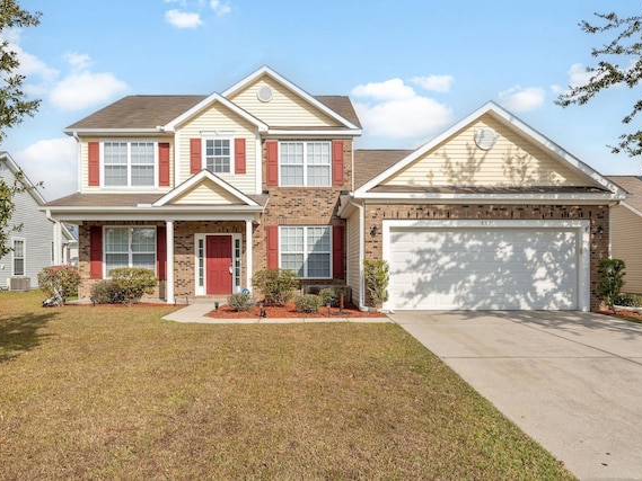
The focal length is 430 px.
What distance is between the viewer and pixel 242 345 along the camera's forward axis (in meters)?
8.05

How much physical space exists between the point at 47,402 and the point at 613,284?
13622 millimetres

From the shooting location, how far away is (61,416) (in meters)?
4.63

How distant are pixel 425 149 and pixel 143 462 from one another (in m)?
11.3

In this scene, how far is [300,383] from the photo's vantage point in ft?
18.7

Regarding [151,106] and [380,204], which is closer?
[380,204]

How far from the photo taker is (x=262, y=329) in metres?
9.74

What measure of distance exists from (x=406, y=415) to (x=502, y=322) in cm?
708

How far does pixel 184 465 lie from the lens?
3559mm

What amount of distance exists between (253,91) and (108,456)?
1509cm

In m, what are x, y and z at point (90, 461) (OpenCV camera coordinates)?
(-1.96, 1.88, 3.64)

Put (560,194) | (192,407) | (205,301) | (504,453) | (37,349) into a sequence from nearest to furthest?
(504,453) < (192,407) < (37,349) < (560,194) < (205,301)

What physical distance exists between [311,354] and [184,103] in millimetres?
14859

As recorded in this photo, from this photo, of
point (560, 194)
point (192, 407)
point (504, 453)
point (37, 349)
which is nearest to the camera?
point (504, 453)

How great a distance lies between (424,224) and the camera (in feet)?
41.4

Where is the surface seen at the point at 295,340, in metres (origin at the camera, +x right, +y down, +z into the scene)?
(-0.51, 1.97, 8.46)

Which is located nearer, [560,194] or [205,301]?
[560,194]

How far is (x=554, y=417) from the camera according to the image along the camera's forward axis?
15.4 feet

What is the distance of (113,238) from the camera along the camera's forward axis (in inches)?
623

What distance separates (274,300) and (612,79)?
1179 cm

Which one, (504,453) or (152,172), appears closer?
(504,453)

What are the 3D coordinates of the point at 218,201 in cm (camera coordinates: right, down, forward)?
(-347, -133, 1451)

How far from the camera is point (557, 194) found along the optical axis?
491 inches
